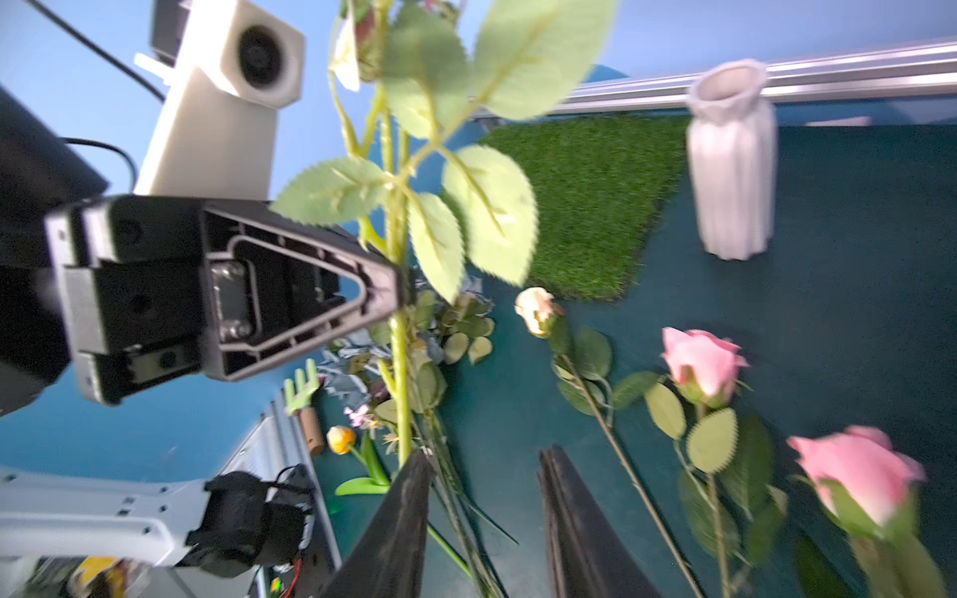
Q1. To get the pink rose bud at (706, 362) out of the picture by the longest sideways route, do I slide it left or right?
A1. left

Q2. Which word, right or left, makes 'the pink rose bud is not to the ___ of the gripper' false from the camera's view?
A2. right

